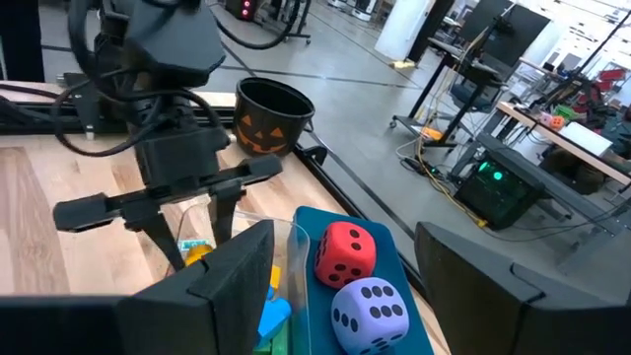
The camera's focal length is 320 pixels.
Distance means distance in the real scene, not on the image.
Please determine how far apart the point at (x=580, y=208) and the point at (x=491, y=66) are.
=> Roughly 1.44 m
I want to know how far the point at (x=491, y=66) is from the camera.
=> Roughly 2.95 m
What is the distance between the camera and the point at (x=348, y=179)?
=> Roughly 2.65 m
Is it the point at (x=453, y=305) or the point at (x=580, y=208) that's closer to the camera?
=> The point at (x=453, y=305)
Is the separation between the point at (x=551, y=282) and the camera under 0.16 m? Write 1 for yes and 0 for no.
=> 1
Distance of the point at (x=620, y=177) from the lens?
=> Roughly 2.20 m
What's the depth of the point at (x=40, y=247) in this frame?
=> Roughly 0.41 m
